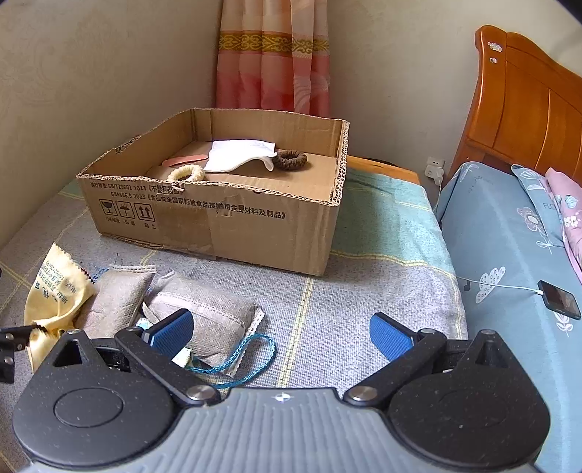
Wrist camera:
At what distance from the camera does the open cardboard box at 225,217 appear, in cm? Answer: Roughly 20.6 centimeters.
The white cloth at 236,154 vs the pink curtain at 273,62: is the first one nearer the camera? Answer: Yes.
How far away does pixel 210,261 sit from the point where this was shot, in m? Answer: Roughly 0.242 meters.
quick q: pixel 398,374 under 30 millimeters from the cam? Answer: No.
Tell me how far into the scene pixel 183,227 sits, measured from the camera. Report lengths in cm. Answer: Roughly 22.2 centimeters.
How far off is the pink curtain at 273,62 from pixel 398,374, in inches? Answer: Roughly 32.7 inches.
